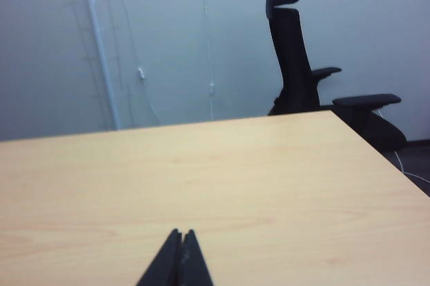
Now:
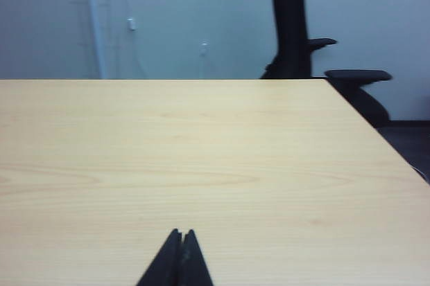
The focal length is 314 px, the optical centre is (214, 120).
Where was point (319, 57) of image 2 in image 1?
[326, 85]
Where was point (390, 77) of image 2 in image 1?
[400, 100]
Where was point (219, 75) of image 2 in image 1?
[229, 113]
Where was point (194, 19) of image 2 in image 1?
[200, 62]
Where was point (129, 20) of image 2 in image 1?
[139, 70]
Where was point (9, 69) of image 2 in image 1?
[28, 127]
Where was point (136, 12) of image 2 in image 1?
[145, 62]
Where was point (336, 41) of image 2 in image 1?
[340, 69]
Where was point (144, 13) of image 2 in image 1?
[152, 62]
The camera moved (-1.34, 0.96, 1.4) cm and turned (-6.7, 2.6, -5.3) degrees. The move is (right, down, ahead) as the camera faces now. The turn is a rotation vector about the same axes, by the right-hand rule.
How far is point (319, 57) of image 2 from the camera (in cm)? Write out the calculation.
In image 1: (326, 85)
Lens distortion: small
With the camera's turn undone = (326, 85) rotated by (6.7, -2.6, 5.3) degrees = (316, 58)
Disparity in x = 316 - 319 = -3 px, too small to triangulate
Depth ≈ 204.9 cm
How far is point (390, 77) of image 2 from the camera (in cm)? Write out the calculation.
In image 1: (400, 100)
Lens distortion: small
With the camera's turn undone = (400, 100) rotated by (6.7, -2.6, 5.3) degrees = (386, 80)
Disparity in x = 386 - 390 = -4 px, too small to triangulate
Depth ≈ 128.4 cm
